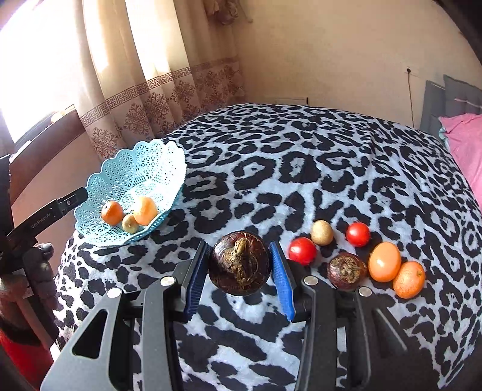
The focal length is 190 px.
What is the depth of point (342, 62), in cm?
100.3
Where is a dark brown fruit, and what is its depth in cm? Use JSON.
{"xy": [240, 263], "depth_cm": 10.0}
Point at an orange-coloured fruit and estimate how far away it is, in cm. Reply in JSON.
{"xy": [385, 260], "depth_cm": 13.2}
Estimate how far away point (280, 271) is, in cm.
8.8
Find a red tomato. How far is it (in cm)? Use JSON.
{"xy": [302, 250], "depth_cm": 17.0}
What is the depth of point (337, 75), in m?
1.10
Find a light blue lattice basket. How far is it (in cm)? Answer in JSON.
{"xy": [151, 170], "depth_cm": 32.4}
